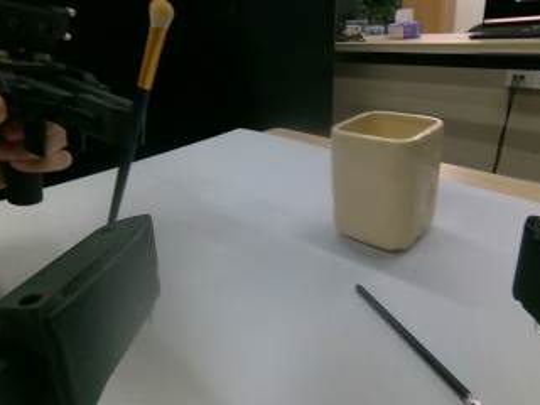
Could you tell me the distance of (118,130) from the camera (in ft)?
0.737

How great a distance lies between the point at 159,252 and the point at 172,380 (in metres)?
0.160

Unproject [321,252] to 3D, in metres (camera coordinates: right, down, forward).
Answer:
(0.050, 0.047, 0.346)

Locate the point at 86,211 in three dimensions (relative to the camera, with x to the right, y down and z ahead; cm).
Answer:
(-22.8, 1.2, 47.8)

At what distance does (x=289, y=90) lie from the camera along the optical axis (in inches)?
57.17

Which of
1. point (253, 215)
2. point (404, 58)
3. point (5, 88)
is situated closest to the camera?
point (5, 88)

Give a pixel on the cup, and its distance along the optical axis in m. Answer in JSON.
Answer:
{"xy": [385, 178], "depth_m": 0.294}

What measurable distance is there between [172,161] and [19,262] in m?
0.284

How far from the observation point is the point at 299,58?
1.389 meters

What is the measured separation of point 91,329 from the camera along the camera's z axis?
0.063 metres

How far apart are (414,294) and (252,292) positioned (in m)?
0.131

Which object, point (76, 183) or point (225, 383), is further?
point (76, 183)

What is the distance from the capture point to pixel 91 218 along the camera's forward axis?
46.0cm

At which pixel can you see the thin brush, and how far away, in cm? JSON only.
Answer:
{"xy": [412, 341], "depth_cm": 23.7}

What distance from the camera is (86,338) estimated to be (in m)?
0.062

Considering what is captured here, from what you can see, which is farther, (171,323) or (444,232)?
(444,232)

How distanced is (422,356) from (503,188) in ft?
1.099

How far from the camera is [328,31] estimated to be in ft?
4.296

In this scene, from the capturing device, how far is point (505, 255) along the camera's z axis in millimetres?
307
